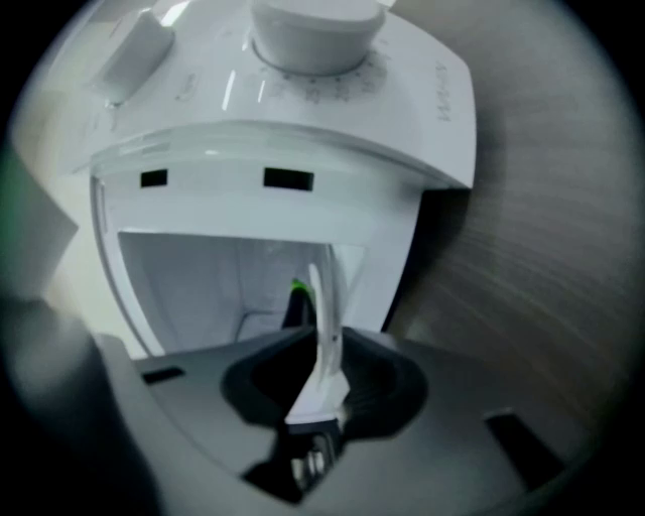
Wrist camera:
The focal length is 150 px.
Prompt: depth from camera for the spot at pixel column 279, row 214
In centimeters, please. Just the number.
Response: 7.4

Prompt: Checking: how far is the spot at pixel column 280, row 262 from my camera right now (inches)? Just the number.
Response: 14.2

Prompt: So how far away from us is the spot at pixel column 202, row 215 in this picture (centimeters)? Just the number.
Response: 6.5

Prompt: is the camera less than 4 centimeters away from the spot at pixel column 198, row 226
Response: no

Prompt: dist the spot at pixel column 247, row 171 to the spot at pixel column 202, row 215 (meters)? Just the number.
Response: 0.033

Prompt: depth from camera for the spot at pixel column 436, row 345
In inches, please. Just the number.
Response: 3.1

